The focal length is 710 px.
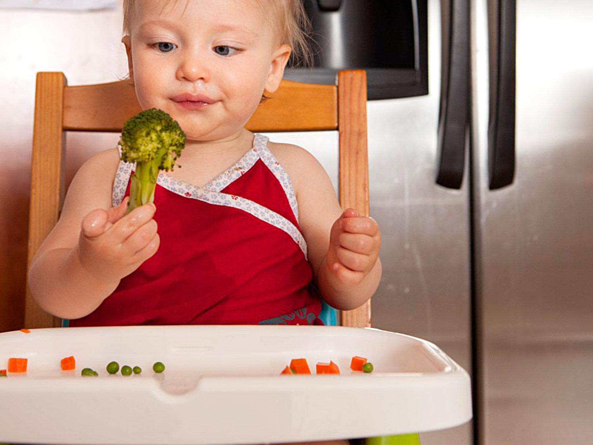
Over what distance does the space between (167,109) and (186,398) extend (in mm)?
488

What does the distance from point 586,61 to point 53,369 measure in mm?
1235

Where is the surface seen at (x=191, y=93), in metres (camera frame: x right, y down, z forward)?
(-0.12, -0.15, 0.82)

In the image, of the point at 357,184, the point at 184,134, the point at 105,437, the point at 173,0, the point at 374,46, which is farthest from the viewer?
the point at 374,46

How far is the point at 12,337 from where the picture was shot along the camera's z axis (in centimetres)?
63

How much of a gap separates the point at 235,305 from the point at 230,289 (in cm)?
2

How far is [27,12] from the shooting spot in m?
1.45

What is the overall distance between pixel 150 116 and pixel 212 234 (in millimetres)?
253

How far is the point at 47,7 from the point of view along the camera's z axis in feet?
4.79

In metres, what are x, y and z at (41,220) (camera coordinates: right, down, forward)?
(-0.35, 0.00, 0.99)

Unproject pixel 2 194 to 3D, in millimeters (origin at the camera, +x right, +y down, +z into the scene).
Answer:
(-611, -57, 1481)

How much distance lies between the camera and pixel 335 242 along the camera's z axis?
0.77 m

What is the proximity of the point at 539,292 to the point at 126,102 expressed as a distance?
0.90m

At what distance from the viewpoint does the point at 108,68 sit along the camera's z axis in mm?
1470

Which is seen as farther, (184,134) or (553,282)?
(553,282)

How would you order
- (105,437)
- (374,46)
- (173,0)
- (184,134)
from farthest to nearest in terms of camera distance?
(374,46) → (173,0) → (184,134) → (105,437)

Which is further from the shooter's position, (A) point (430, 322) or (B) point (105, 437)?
(A) point (430, 322)

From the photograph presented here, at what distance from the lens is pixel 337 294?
0.88 metres

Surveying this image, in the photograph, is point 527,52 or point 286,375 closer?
point 286,375

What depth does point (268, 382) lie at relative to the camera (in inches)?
16.6

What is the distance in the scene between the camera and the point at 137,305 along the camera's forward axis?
849 mm

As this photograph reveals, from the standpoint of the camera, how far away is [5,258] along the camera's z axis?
4.86ft

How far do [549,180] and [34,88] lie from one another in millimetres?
1035
